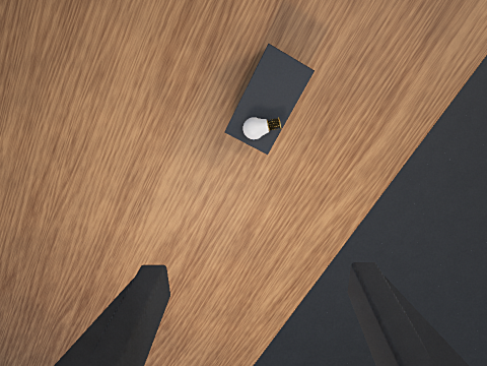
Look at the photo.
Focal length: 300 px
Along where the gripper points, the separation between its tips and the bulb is 239 millimeters.
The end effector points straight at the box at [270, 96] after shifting 13 millimeters right and 31 millimeters up.
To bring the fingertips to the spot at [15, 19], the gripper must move 280 millimeters left, 110 millimeters up and 321 millimeters forward.
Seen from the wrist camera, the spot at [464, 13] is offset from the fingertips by 243 millimeters right.
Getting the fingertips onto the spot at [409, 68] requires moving 189 millimeters right, 57 millimeters up and 321 millimeters forward.
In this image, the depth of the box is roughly 325 millimeters.
